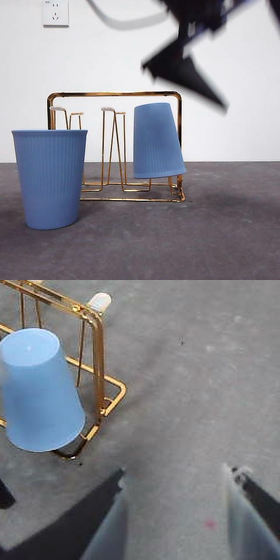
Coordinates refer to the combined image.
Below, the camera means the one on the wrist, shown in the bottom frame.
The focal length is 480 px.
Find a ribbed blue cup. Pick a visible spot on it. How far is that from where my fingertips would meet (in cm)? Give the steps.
Where the fingertips would meet: at (185, 480), depth ≈ 13.4 cm
Ribbed blue cup: at (41, 392), depth ≈ 44.9 cm
Forward = object depth - fingertip depth = 44.9 - 13.4 = 31.5 cm
Right of the fingertips ≈ -13.5 cm
Down from the fingertips ≈ -2.1 cm
Total distance = √(forward² + right² + down²) = √(31.5² + (-13.5)² + (-2.1)²) = 34.3 cm
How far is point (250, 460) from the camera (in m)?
0.57
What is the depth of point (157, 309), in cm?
71.0
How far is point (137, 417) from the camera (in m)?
0.58
